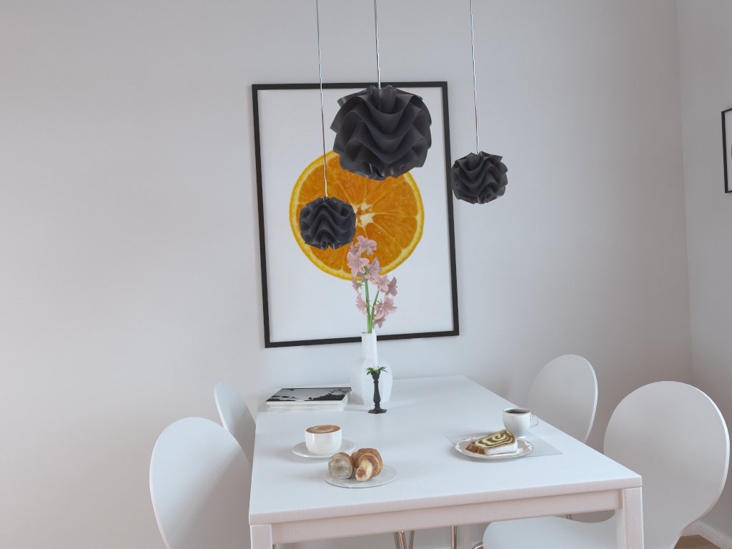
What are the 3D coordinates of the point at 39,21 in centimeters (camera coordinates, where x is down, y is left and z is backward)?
(-95, 118, -244)

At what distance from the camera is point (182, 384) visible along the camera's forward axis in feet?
8.22

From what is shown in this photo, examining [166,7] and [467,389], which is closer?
[467,389]

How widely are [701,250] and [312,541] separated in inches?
79.6

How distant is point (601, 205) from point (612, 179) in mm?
122

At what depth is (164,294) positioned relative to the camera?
2.50 meters

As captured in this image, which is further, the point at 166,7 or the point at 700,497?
the point at 166,7

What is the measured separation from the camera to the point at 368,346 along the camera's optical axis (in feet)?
7.16

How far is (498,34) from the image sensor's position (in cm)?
266

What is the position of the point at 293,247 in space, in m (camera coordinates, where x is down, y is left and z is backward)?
(-0.08, 0.22, -2.55)

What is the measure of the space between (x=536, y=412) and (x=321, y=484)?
4.46ft

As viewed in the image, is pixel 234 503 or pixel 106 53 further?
pixel 106 53

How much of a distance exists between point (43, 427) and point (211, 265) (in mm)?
890

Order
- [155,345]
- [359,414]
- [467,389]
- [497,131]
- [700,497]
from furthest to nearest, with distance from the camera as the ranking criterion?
[497,131], [155,345], [467,389], [359,414], [700,497]

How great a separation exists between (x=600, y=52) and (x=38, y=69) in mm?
2296

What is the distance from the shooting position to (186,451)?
1.64 m

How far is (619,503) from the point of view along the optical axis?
1357 millimetres

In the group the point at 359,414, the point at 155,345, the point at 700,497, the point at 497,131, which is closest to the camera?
the point at 700,497

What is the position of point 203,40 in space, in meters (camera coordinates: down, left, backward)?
(-0.90, 0.57, -2.51)

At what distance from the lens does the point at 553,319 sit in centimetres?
269

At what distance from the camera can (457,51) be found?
8.65ft

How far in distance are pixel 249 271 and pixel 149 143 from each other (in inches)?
25.0

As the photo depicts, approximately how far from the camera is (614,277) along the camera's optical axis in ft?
8.94
